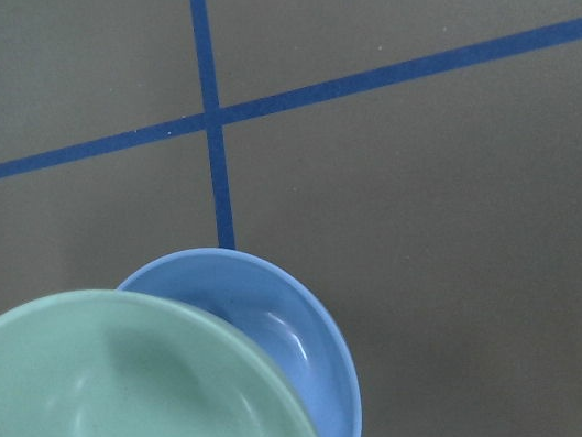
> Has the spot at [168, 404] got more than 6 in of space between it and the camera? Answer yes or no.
yes
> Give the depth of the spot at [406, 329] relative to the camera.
Somewhere near 25.1 cm.
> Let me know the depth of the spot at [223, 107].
Somewhere near 29.4 cm.
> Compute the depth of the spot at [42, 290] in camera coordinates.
The spot at [42, 290] sits about 32.0 cm away.
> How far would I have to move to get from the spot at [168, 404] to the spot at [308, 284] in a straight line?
10.1 cm or so.
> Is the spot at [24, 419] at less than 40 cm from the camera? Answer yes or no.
yes
